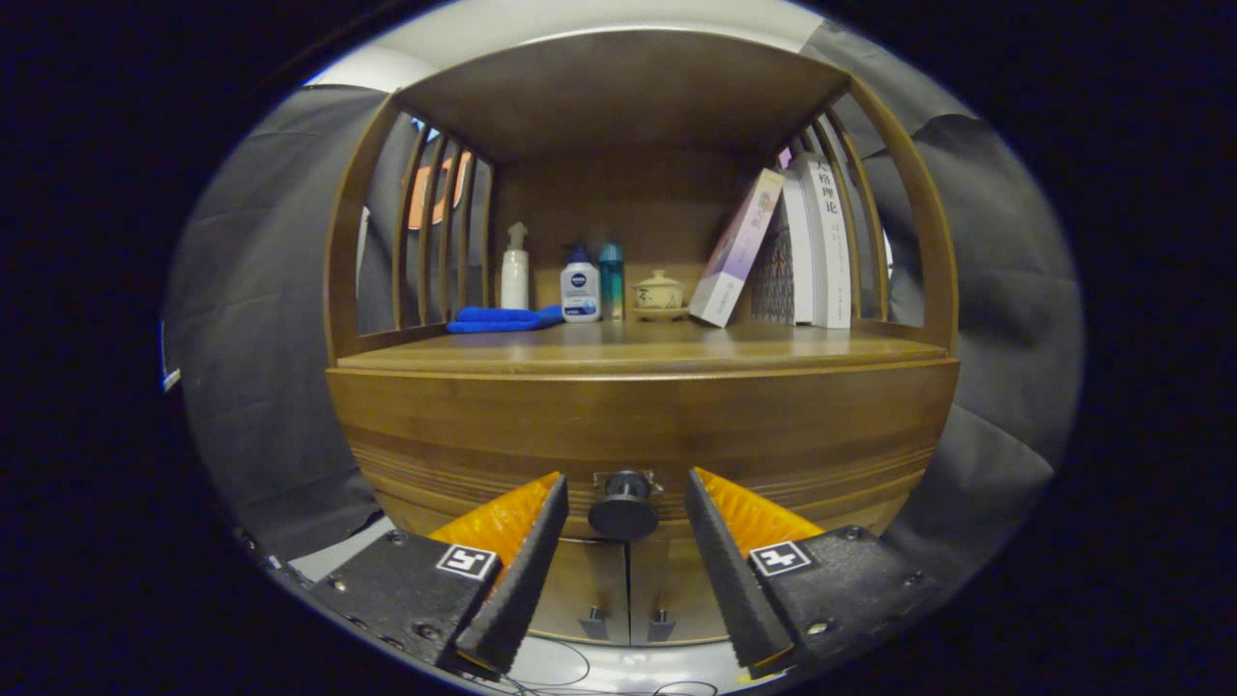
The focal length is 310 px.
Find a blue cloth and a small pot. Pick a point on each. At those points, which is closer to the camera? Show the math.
Blue cloth: pixel (478, 320), depth ≈ 38.2 cm
Small pot: pixel (659, 291), depth ≈ 42.2 cm
Comparison: 38.2 < 42.2
Answer: blue cloth
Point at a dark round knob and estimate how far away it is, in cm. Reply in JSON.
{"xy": [620, 513], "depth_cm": 12.8}
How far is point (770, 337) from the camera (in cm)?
24.6
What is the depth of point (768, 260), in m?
0.401
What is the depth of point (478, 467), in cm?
17.8
